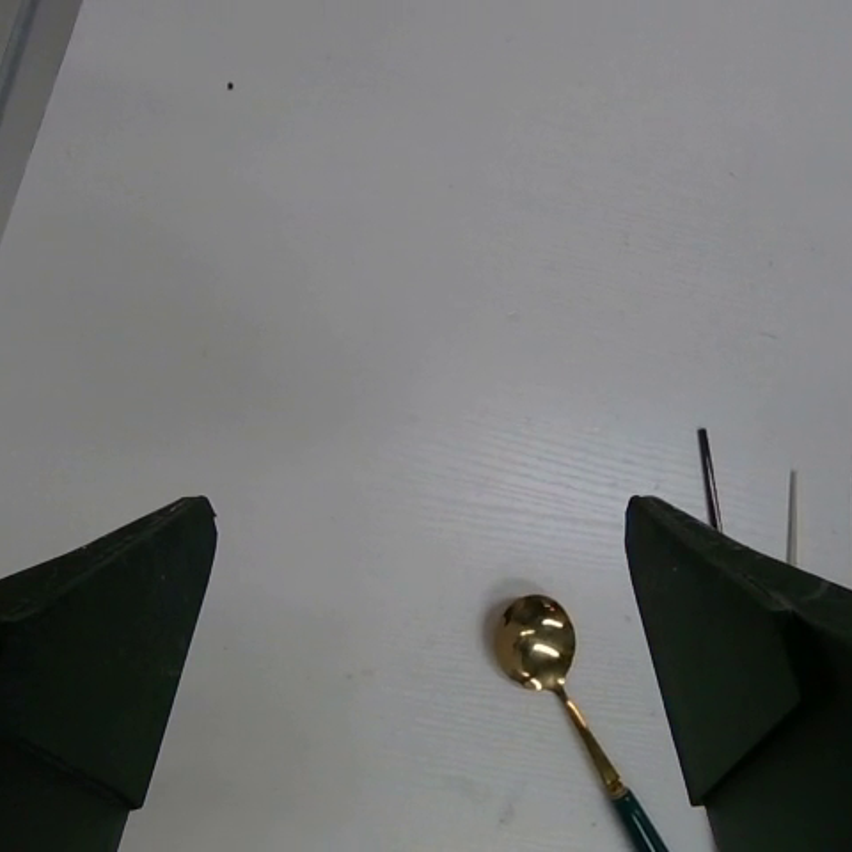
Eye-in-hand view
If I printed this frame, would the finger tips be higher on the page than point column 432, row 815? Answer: yes
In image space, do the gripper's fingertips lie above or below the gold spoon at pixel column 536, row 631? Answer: above
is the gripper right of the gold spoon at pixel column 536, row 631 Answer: no
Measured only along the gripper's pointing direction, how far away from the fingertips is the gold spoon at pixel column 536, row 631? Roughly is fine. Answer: approximately 4 centimetres
